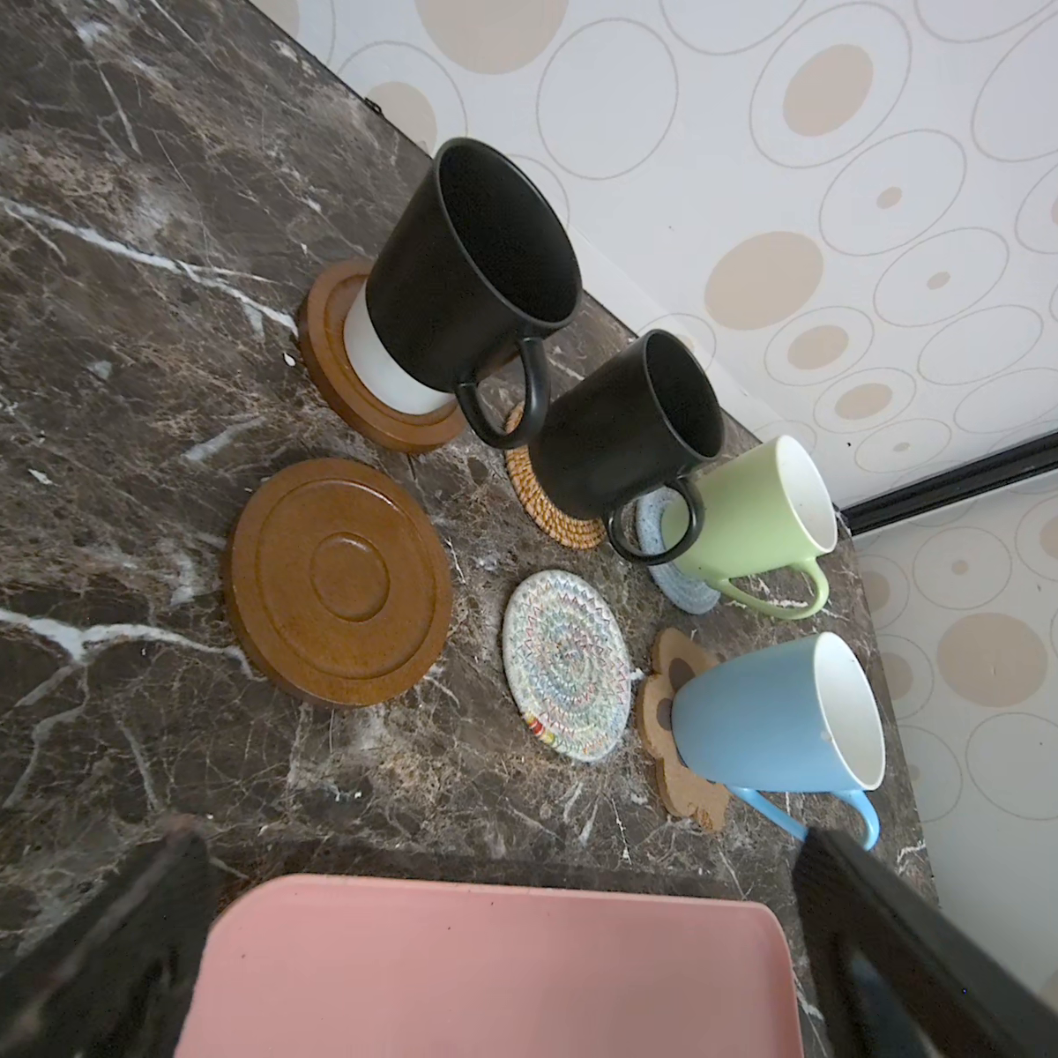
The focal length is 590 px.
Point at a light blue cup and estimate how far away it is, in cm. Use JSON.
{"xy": [774, 718], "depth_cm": 33.7}
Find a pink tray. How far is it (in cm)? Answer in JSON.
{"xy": [339, 964], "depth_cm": 22.4}
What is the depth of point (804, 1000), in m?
0.409
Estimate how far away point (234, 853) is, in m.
0.217
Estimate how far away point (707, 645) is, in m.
0.476
